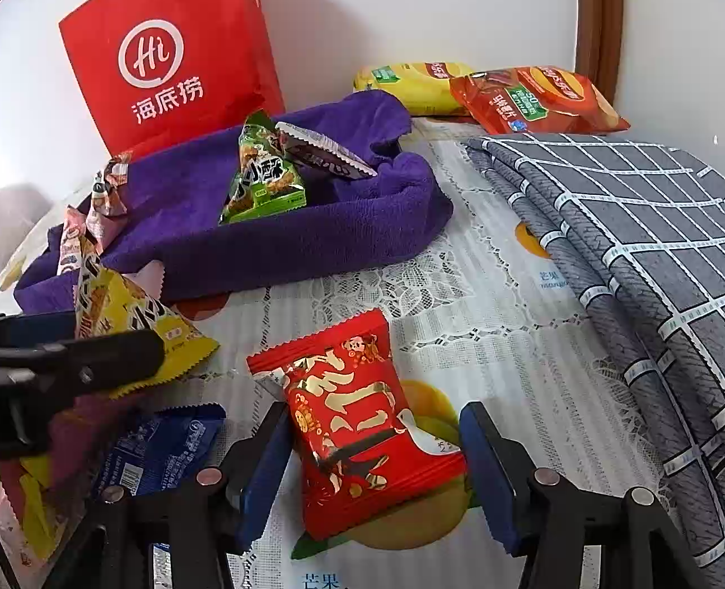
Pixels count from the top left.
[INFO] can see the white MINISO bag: No
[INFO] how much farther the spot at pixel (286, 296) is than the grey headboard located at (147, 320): Not in the image
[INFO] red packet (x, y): (364, 416)
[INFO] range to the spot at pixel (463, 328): 144 mm
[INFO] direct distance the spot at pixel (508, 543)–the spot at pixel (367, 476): 47 mm
